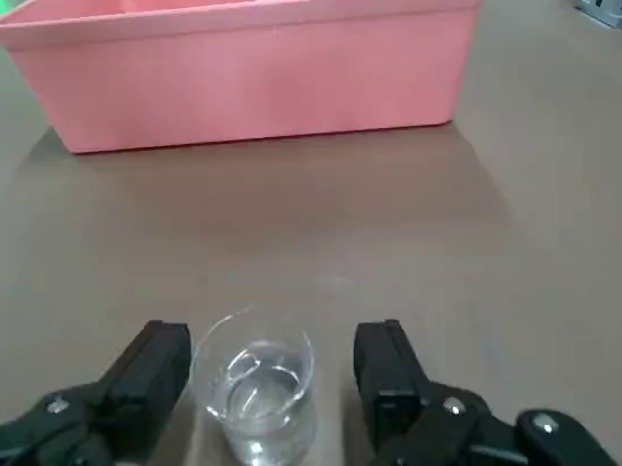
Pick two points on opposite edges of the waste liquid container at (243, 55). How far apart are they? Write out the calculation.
True size ≈ 30.1 cm
Opposite edges: (13, 59), (475, 22)
Size in the image = sqrt((475 - 13)^2 + (59 - 22)^2) = 463 px
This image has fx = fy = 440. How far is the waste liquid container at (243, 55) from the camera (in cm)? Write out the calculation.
Depth = focal length * true size / size in the image = 440 * 30.1 / 463 = 28.6 cm
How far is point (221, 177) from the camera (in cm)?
30.5
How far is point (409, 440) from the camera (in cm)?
8.6
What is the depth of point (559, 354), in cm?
18.3
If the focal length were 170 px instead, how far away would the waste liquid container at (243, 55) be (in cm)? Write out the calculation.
Depth = focal length * true size / size in the image = 170 * 30.1 / 463 = 11.1 cm
